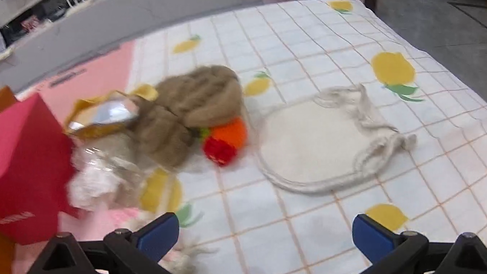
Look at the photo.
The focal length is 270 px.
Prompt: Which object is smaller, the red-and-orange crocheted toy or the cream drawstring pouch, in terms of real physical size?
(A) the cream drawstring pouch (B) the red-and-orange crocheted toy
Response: B

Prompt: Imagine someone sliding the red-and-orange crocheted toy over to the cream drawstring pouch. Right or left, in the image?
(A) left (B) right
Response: B

